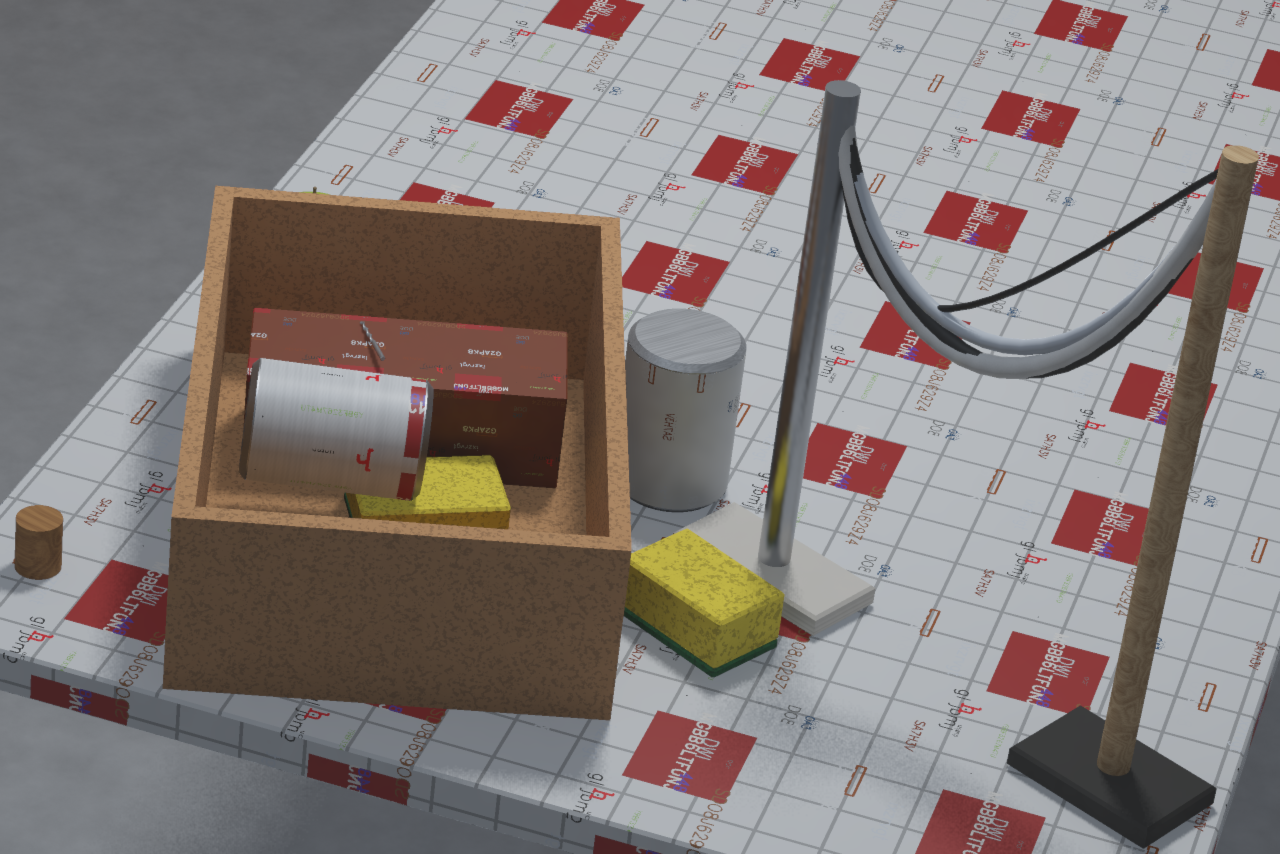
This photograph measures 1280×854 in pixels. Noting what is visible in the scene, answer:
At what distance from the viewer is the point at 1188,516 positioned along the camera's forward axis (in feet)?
8.670

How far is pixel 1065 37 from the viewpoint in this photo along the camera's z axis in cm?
320.5

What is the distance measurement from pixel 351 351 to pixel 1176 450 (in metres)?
0.566

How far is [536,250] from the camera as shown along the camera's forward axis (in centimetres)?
264.6

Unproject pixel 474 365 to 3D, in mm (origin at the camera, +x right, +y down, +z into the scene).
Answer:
(-103, -38, 2561)

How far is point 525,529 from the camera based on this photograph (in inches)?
100.23

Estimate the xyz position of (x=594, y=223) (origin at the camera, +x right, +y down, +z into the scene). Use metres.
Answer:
(-0.029, -0.131, 2.639)

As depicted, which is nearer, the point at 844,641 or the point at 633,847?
the point at 633,847

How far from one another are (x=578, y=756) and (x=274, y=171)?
99.66 inches

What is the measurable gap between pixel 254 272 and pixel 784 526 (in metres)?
0.401

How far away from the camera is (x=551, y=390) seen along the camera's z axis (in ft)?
8.364

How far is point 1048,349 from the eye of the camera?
230.3cm

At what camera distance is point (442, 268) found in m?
2.652

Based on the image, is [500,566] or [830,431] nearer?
[500,566]

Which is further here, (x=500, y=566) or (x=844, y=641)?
(x=844, y=641)

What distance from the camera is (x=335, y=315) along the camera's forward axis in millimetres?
2587

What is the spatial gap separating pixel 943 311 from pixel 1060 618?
269 millimetres
